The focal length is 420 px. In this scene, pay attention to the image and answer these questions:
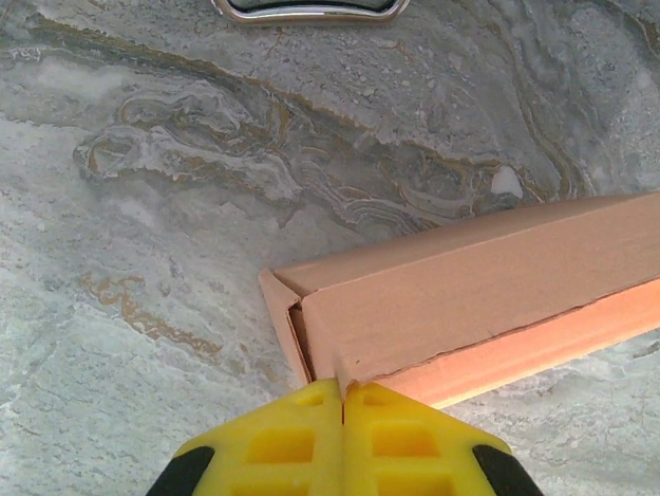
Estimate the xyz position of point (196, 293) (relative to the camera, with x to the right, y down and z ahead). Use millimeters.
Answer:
(-64, 22, 200)

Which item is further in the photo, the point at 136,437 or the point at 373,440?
the point at 136,437

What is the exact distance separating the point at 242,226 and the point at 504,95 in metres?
0.171

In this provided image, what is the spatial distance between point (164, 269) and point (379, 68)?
0.153 meters

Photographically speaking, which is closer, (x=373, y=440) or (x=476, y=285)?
(x=373, y=440)

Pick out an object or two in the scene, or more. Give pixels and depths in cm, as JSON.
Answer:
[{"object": "paper box", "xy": [478, 291], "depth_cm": 11.5}]

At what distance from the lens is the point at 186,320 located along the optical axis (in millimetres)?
199

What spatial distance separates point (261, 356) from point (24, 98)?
160mm

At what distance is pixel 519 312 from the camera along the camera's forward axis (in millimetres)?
111

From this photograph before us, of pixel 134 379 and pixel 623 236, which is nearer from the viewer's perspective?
pixel 623 236

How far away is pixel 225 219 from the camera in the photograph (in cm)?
20.4

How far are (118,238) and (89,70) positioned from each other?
0.079 meters

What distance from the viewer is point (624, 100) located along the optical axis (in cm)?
26.3

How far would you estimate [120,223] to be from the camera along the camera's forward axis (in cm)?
19.3

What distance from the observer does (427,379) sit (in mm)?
102

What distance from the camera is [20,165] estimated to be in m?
0.184

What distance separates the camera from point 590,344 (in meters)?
0.124

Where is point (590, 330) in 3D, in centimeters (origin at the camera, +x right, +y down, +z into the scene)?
(7.7, 2.4, 12.1)
